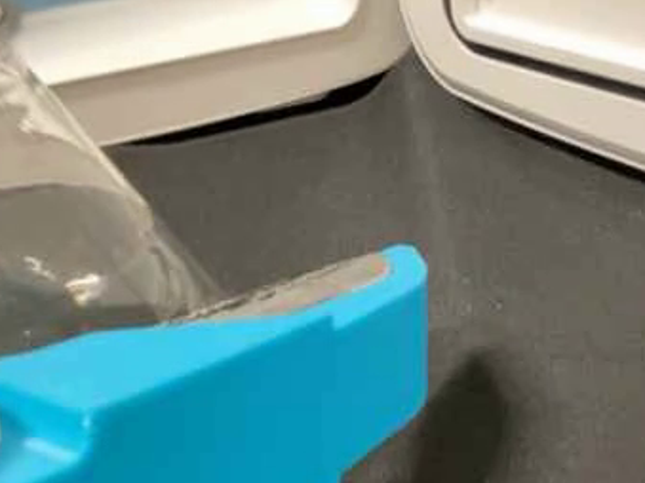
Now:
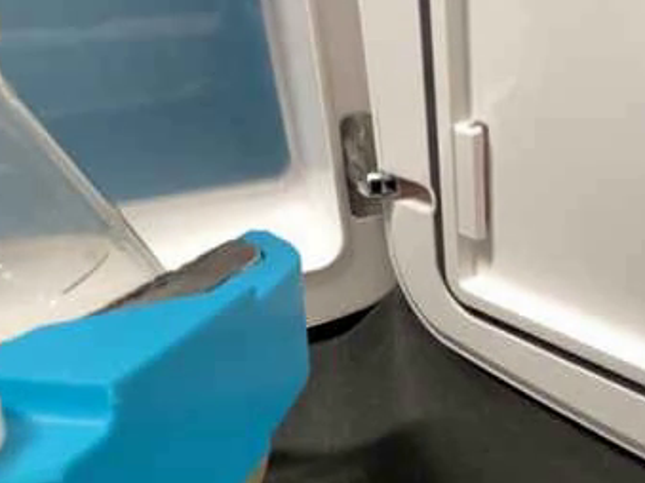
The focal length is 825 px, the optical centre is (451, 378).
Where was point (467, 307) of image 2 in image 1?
[473, 44]
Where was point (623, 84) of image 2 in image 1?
out of view
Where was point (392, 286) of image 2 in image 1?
[406, 45]
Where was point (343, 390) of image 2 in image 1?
[362, 136]
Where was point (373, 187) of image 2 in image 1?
out of view
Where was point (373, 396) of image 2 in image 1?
[390, 138]
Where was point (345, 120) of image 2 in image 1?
out of view
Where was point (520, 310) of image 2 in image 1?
[520, 36]
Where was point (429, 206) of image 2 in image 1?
out of view
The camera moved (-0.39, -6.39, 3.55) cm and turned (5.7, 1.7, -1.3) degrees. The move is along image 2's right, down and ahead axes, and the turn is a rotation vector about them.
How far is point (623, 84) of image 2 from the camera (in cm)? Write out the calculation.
Same point in image 1: out of view, so can't triangulate
Depth by eye ≈ 19.6 cm
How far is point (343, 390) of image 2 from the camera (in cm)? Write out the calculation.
Same point in image 1: (362, 136)
Lens distortion: small
With the camera's turn undone = (362, 136) rotated by (-5.7, -1.7, 1.3) degrees = (344, 220)
Disparity in y = 220 − 390 = -170 px
Pixels from centre = 220 − 378 = -158 px
Depth = (focal length × move down − pixels from centre × move ahead) / disparity = (825 × (-6.39) − (-158) × 3.55) / (-170) = (-5271.75 − (-560.9)) / (-170) = -4710.85 / (-170) = 27.7 cm
